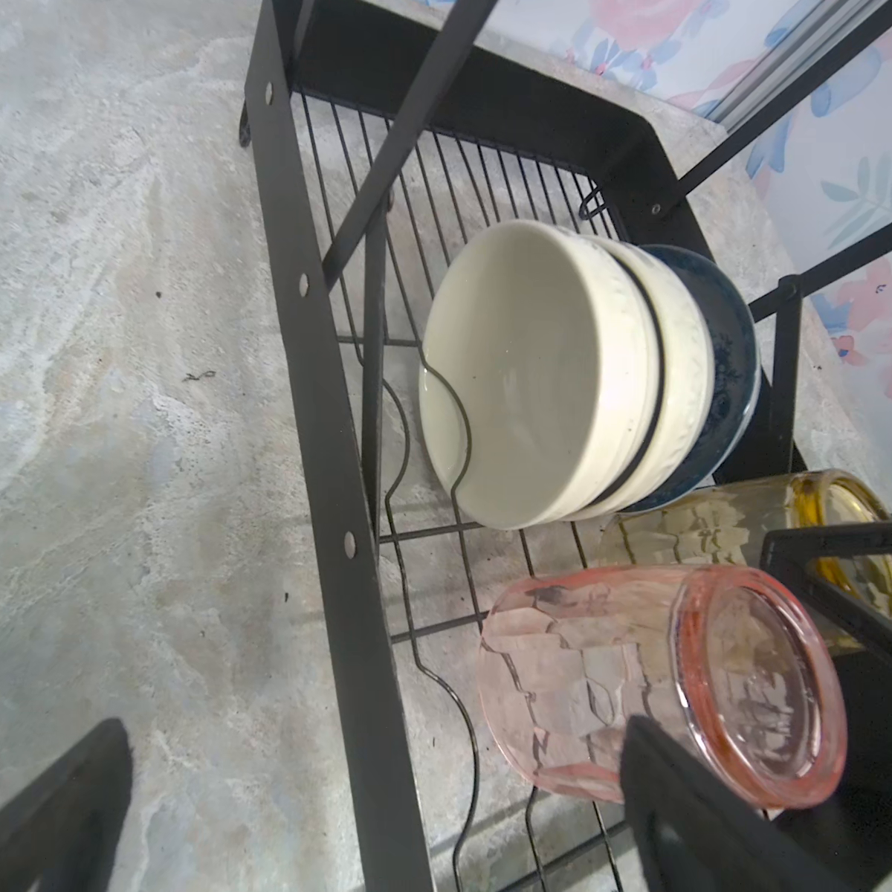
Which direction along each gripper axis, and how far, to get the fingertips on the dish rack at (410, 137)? Should be 11 mm to the right, 99 mm up and 93 mm forward.
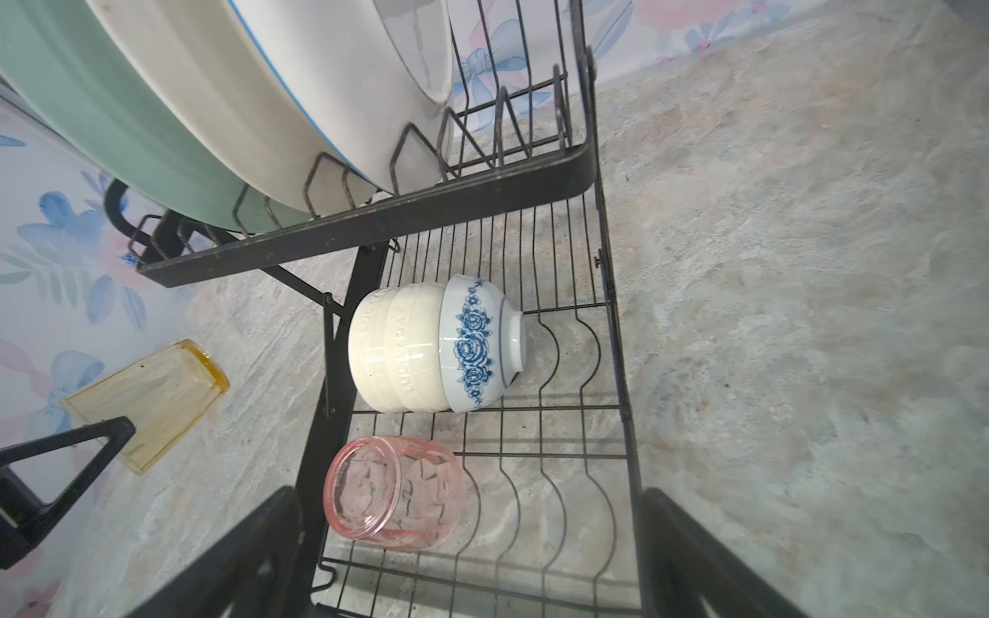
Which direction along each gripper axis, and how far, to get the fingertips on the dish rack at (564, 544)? Should be 80 mm to the right, 193 mm down and 105 mm forward.
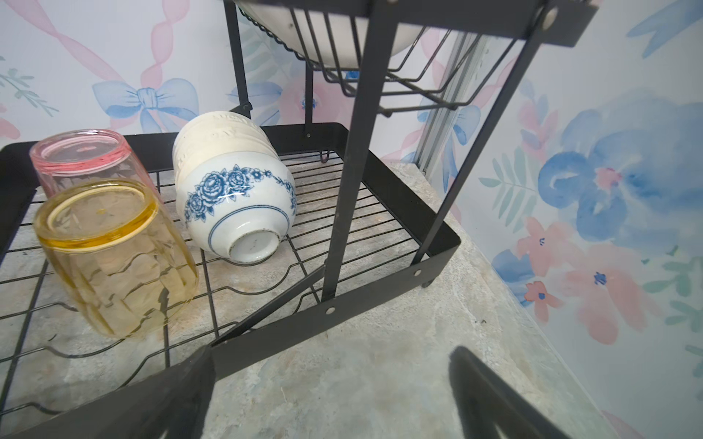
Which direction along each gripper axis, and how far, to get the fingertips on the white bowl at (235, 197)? Should be 78 mm to the left, 11 mm up and 130 mm forward.
